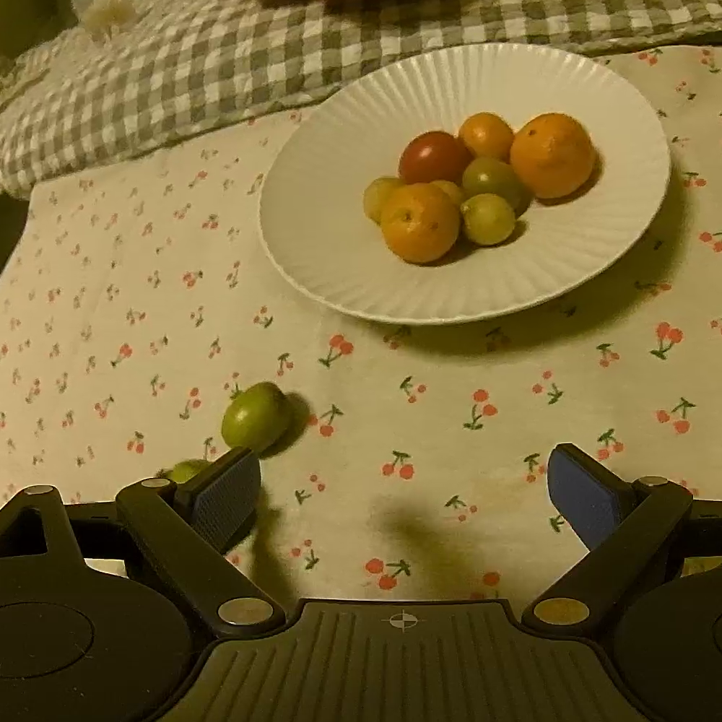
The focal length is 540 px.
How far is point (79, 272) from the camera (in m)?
0.36
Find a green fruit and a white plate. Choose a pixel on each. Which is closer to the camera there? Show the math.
Green fruit: pixel (258, 416), depth ≈ 22.2 cm
White plate: pixel (318, 234), depth ≈ 26.6 cm
Depths: 22.2 < 26.6
Answer: green fruit
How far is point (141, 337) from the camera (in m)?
0.30
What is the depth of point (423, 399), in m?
0.23
